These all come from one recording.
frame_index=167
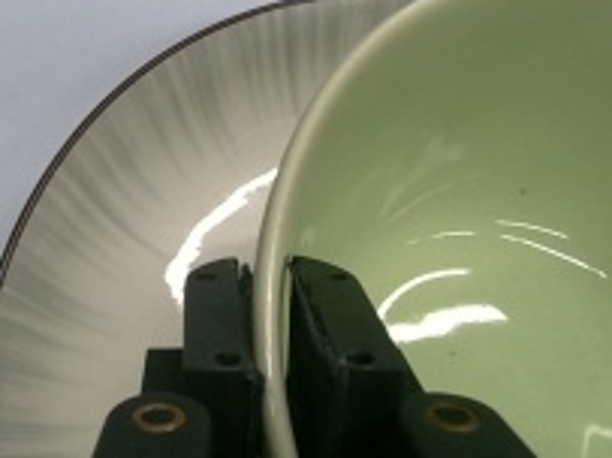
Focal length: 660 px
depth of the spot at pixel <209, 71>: 0.142 m
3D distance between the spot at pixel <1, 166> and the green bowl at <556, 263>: 0.124 m
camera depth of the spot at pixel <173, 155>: 0.142 m
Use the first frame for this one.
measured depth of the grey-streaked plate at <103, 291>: 0.129 m
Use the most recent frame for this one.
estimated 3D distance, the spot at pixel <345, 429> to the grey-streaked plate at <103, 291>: 0.074 m
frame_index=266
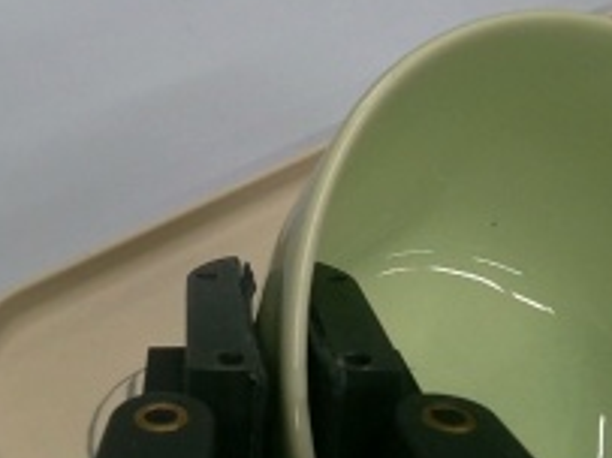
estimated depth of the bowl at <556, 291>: 0.145 m
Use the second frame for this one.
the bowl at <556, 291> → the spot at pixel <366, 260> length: 0.039 m
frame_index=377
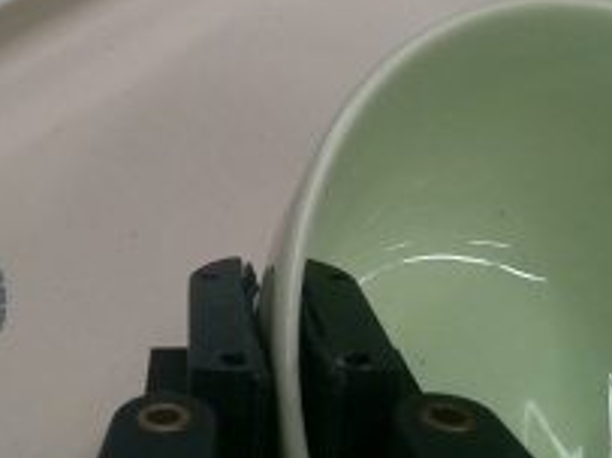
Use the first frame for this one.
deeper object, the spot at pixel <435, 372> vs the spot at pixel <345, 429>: the spot at pixel <435, 372>
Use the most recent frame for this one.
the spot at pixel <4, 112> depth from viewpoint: 0.139 m
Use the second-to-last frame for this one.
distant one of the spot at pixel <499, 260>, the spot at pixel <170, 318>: the spot at pixel <170, 318>
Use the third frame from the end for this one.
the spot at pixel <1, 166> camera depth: 0.148 m
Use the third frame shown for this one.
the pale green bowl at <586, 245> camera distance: 0.140 m
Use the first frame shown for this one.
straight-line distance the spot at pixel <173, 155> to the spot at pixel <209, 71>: 0.020 m
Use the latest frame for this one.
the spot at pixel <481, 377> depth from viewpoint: 0.147 m
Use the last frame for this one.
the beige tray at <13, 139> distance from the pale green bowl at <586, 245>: 0.121 m
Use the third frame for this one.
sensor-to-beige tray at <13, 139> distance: 0.137 m
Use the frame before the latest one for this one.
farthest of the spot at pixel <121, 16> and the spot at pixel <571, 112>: the spot at pixel <121, 16>
